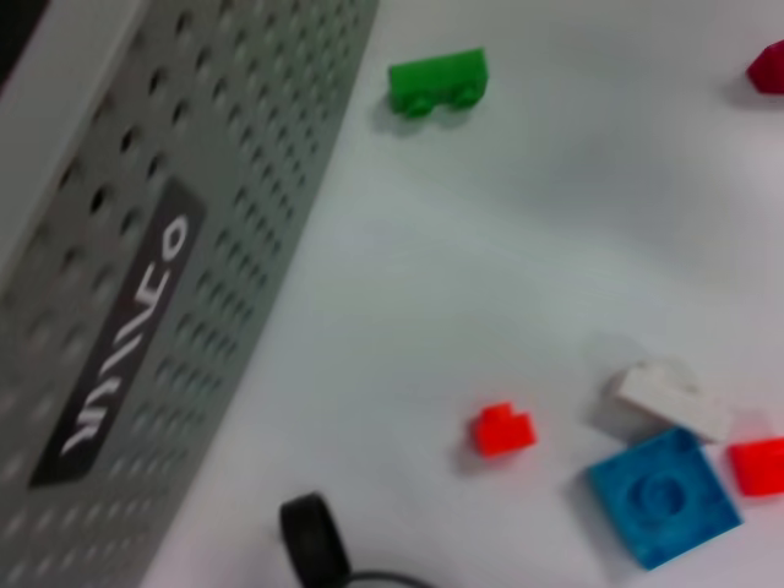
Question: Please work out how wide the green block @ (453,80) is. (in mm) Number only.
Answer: 15

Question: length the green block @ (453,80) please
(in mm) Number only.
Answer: 32

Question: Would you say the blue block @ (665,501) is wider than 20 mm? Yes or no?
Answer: yes

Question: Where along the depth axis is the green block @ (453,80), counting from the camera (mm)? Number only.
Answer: 239

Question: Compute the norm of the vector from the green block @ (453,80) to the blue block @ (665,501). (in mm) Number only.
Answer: 143

